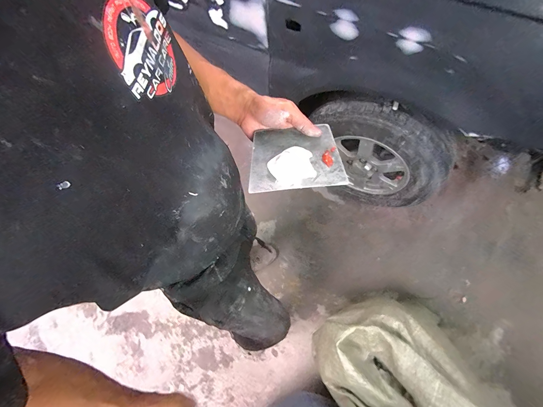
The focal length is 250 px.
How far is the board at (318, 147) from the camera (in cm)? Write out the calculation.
Endpoints: (248, 187), (348, 178)
Physical size ≈ 15.0 cm
Size in the image = √((348 − 248)² + (187 − 178)²) = 100 px
Distance = focal length × physical size ÷ size in the image = 250 × 15.0 ÷ 100 = 37.5 cm
